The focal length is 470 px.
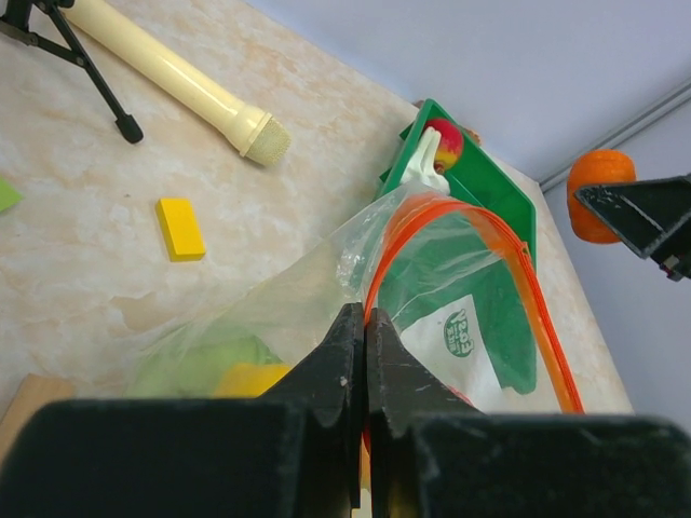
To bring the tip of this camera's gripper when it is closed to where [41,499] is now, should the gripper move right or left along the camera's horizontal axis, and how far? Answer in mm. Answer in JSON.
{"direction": "left", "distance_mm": 26}

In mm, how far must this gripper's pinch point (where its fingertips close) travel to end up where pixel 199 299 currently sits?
241

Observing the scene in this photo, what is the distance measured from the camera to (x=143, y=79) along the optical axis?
1.421 ft

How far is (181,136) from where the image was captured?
0.430 m

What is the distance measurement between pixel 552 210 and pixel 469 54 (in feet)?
1.413

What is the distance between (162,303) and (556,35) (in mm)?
730

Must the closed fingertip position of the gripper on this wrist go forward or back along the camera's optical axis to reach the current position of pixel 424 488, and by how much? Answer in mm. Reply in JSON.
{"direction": "back", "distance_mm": 117}

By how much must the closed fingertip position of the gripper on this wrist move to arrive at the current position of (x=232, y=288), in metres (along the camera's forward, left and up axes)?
(0.234, 0.097, -0.005)

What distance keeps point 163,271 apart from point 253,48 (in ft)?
1.129

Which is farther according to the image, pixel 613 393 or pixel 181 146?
pixel 613 393

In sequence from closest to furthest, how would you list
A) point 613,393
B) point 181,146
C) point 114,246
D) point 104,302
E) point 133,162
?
point 104,302, point 114,246, point 133,162, point 181,146, point 613,393

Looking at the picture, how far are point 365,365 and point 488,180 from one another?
67.5cm

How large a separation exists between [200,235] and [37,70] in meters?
0.179

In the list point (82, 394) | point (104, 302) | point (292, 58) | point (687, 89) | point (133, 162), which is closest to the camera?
point (82, 394)

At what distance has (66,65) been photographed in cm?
38.8

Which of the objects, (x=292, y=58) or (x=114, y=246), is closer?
(x=114, y=246)

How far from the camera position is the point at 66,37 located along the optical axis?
1.144 ft

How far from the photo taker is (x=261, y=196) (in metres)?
0.456

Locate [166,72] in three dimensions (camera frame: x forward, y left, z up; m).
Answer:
(0.419, 0.159, 0.166)

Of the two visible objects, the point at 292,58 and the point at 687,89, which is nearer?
the point at 292,58

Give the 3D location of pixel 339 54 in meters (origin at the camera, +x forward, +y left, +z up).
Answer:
(0.727, 0.009, 0.320)

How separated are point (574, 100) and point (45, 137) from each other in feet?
2.793

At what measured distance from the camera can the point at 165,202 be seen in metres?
0.369

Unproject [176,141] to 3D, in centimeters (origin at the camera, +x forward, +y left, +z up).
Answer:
(42.2, 15.1, 10.5)

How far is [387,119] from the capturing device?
27.50 inches

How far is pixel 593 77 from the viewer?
31.89 inches

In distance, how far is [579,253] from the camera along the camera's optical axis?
0.946 m
